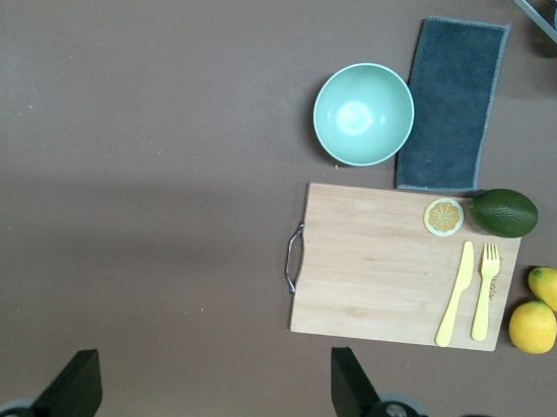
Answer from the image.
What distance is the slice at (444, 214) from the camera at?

It's about 579 millimetres away.

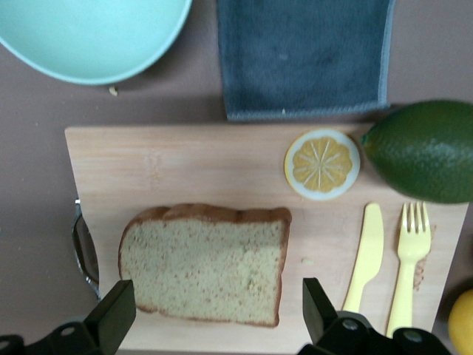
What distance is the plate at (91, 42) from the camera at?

It's about 194 millimetres away.

